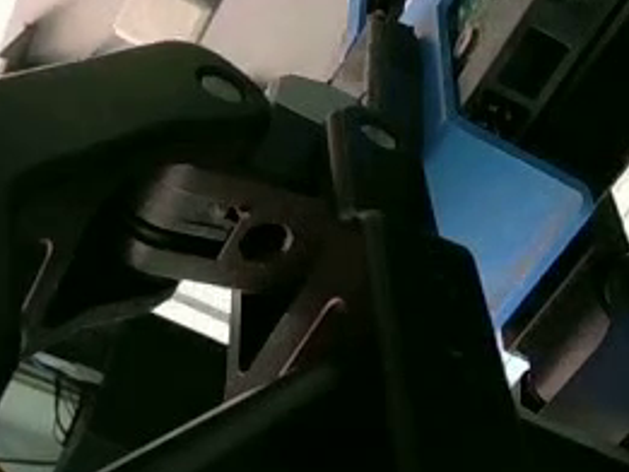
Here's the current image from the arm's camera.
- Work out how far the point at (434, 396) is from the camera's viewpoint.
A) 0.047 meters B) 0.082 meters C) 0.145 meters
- B
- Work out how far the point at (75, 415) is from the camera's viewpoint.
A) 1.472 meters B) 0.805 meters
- A
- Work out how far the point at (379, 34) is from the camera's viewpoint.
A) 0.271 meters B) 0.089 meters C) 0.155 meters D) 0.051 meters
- C
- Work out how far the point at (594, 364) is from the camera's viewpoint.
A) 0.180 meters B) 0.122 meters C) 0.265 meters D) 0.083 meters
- B
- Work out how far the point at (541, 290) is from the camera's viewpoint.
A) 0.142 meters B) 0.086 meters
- A
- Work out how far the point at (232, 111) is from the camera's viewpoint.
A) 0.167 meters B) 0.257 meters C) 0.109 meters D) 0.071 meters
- C
